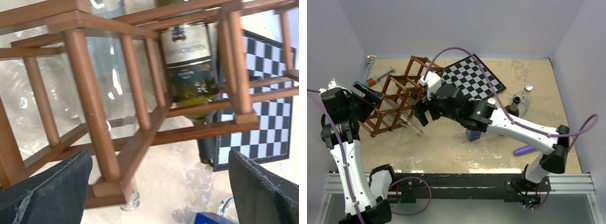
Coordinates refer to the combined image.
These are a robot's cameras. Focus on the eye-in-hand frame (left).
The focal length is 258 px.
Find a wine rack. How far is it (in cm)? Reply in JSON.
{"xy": [91, 91], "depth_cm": 15.5}
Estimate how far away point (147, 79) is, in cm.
43.9
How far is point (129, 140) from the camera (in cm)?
24.2
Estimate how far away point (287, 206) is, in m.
0.073
